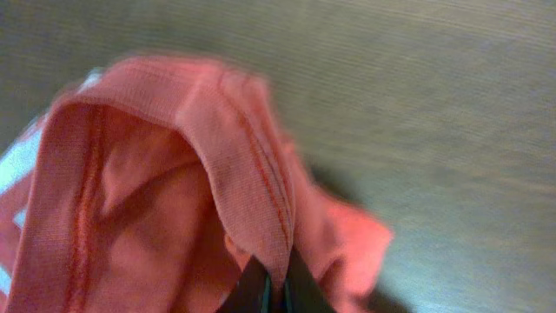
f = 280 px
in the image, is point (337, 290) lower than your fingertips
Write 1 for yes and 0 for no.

1

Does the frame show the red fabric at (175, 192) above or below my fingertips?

above

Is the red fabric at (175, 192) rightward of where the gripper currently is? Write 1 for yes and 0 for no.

0

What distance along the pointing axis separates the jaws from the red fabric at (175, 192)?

3.3 cm

